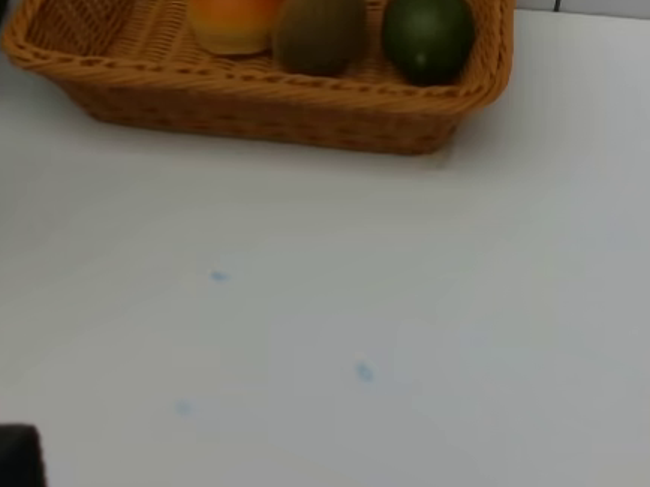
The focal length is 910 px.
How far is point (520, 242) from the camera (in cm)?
52.9
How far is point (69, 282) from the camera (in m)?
0.498
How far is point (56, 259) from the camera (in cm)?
50.8
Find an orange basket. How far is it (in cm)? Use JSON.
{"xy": [99, 26], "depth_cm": 62.6}
